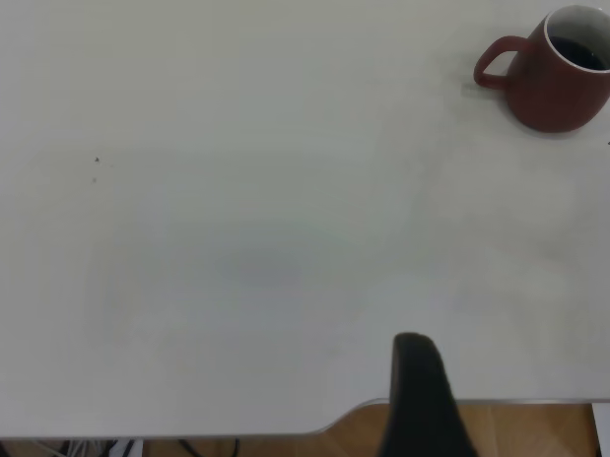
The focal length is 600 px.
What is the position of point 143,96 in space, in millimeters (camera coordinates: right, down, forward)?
(-151, -124, 570)

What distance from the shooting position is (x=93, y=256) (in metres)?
0.49

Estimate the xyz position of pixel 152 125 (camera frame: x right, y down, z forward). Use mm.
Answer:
(-139, -94, 556)

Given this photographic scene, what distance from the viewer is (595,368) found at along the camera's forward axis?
1.572 feet

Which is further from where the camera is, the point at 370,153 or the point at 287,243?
the point at 370,153

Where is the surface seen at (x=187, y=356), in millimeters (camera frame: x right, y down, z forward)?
(-89, 98, 461)

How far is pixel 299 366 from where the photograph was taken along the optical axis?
46.3 centimetres

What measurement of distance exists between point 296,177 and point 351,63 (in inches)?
5.77

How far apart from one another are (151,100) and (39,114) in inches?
3.86

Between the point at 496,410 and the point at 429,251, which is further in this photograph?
the point at 496,410

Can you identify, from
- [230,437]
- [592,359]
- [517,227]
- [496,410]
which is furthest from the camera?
[496,410]

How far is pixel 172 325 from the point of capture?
471mm

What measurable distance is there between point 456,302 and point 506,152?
0.541 feet

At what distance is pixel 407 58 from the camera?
2.016 ft

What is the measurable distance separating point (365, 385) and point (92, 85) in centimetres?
37.0

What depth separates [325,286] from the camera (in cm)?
49.5

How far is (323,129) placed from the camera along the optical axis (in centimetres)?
56.7

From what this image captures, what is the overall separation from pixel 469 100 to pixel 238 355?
1.096 feet

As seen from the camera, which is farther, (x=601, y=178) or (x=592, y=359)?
(x=601, y=178)

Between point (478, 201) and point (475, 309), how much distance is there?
0.342 feet

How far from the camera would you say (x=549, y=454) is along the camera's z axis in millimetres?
1166

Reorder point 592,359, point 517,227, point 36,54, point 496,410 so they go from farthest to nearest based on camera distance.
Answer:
point 496,410, point 36,54, point 517,227, point 592,359

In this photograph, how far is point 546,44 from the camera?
51.4 cm
